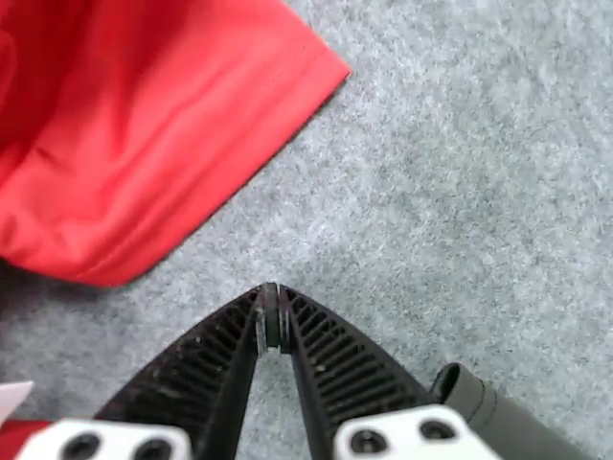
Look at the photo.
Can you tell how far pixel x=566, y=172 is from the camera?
0.185 m
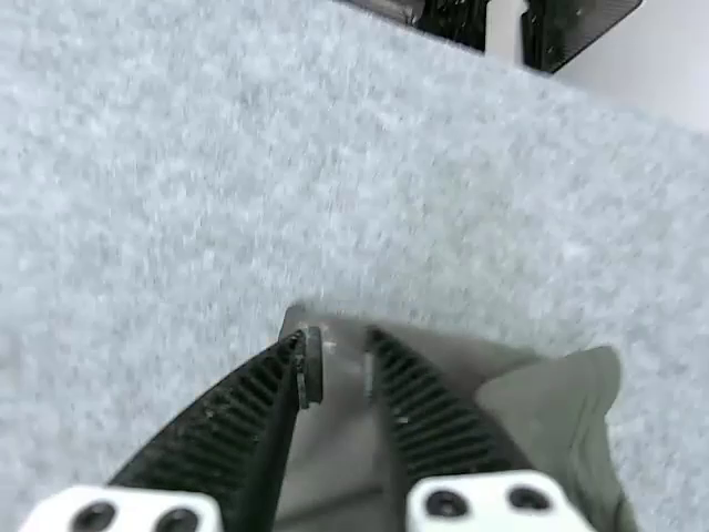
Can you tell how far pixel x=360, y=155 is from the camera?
0.228 m
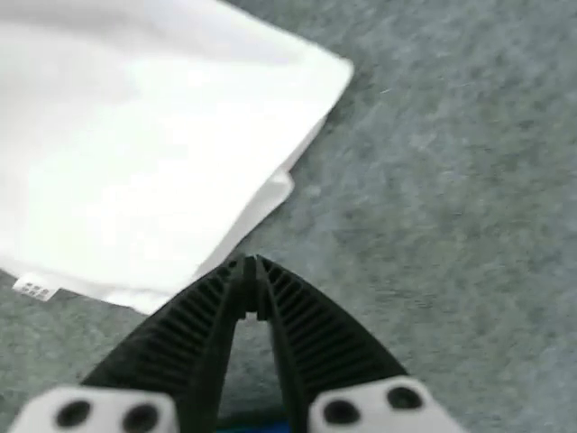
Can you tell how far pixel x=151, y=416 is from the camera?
0.072 m
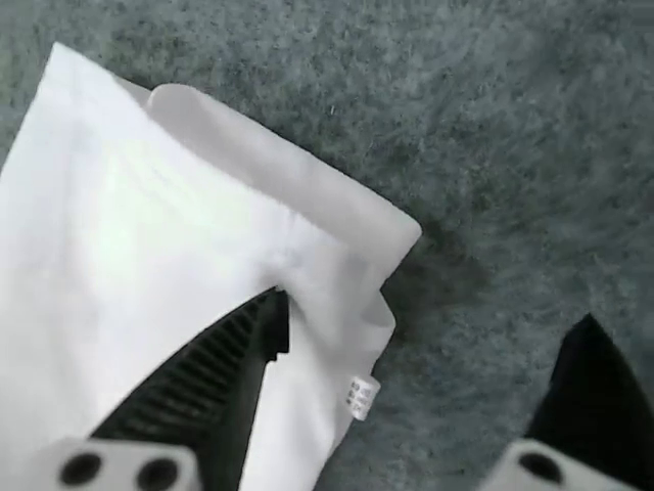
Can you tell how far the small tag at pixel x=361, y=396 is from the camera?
0.144 m
